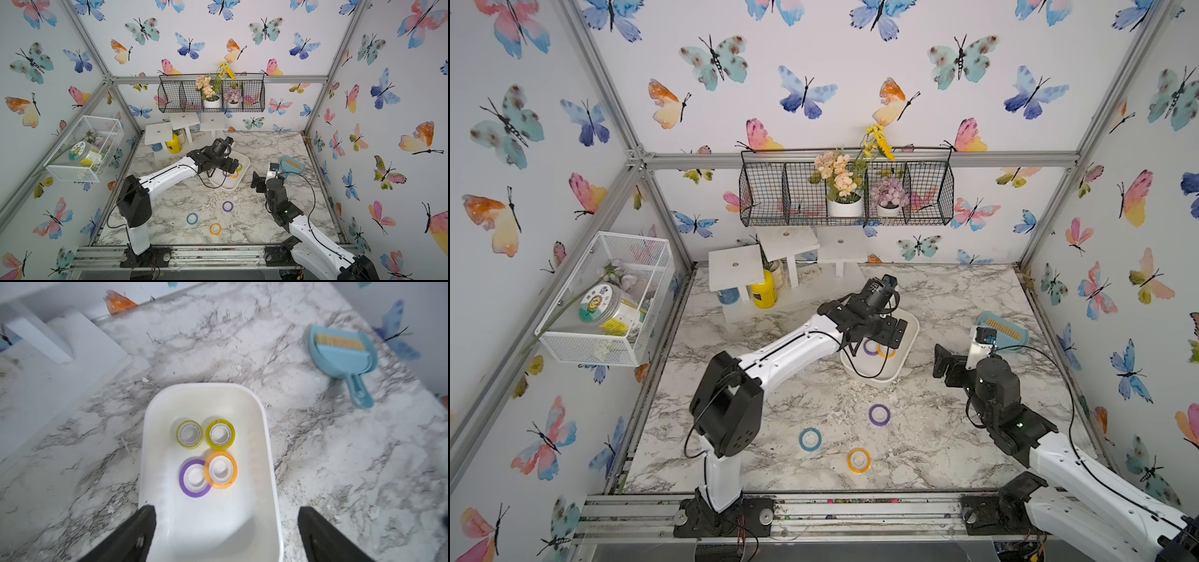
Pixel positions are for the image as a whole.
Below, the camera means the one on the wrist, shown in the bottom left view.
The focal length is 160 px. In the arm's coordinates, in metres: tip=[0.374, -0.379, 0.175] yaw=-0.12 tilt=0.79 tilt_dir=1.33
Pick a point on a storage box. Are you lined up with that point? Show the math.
Storage box: pixel (214, 527)
Going straight down, the gripper lands at: (214, 493)
Error right in the picture ≈ -0.001 m
Error up in the picture ≈ -0.043 m
Picture right, in the arm's axes = (cos(yaw), sin(yaw)) = (cos(-0.12), sin(-0.12)) = (0.993, -0.120)
Picture up, in the arm's axes = (-sin(yaw), cos(yaw)) = (0.120, 0.993)
Move = error right × picture right + error up × picture up = -0.001 × (0.993, -0.120) + (-0.043) × (0.120, 0.993) = (-0.006, -0.043) m
Goal = tip + move = (0.374, -0.379) + (-0.006, -0.043) = (0.368, -0.422) m
Length of the move = √((-0.006)² + (-0.043)²) = 0.043 m
Lined up (within 0.02 m)? 0.043 ≥ 0.02, so no
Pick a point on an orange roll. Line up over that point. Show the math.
Orange roll: pixel (220, 470)
Going straight down, the gripper lands at: (214, 493)
Error right in the picture ≈ 0.009 m
Error up in the picture ≈ 0.031 m
Picture right, in the arm's axes = (cos(yaw), sin(yaw)) = (cos(-0.12), sin(-0.12)) = (0.993, -0.120)
Picture up, in the arm's axes = (-sin(yaw), cos(yaw)) = (0.120, 0.993)
Move = error right × picture right + error up × picture up = 0.009 × (0.993, -0.120) + 0.031 × (0.120, 0.993) = (0.013, 0.030) m
Goal = tip + move = (0.374, -0.379) + (0.013, 0.030) = (0.387, -0.349) m
Length of the move = √(0.013² + 0.030²) = 0.033 m
Lined up already (within 0.02 m)? 0.033 ≥ 0.02, so no
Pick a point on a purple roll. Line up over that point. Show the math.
Purple roll: pixel (194, 478)
Going straight down, the gripper lands at: (214, 493)
Error right in the picture ≈ -0.032 m
Error up in the picture ≈ 0.020 m
Picture right, in the arm's axes = (cos(yaw), sin(yaw)) = (cos(-0.12), sin(-0.12)) = (0.993, -0.120)
Picture up, in the arm's axes = (-sin(yaw), cos(yaw)) = (0.120, 0.993)
Move = error right × picture right + error up × picture up = -0.032 × (0.993, -0.120) + 0.020 × (0.120, 0.993) = (-0.029, 0.024) m
Goal = tip + move = (0.374, -0.379) + (-0.029, 0.024) = (0.345, -0.355) m
Length of the move = √((-0.029)² + 0.024²) = 0.038 m
Lined up already (within 0.02 m)? 0.038 ≥ 0.02, so no
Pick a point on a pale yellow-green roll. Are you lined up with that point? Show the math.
Pale yellow-green roll: pixel (189, 433)
Going straight down, the gripper lands at: (214, 493)
Error right in the picture ≈ -0.041 m
Error up in the picture ≈ 0.083 m
Picture right, in the arm's axes = (cos(yaw), sin(yaw)) = (cos(-0.12), sin(-0.12)) = (0.993, -0.120)
Picture up, in the arm's axes = (-sin(yaw), cos(yaw)) = (0.120, 0.993)
Move = error right × picture right + error up × picture up = -0.041 × (0.993, -0.120) + 0.083 × (0.120, 0.993) = (-0.031, 0.087) m
Goal = tip + move = (0.374, -0.379) + (-0.031, 0.087) = (0.343, -0.292) m
Length of the move = √((-0.031)² + 0.087²) = 0.092 m
Lined up (within 0.02 m)? 0.092 ≥ 0.02, so no
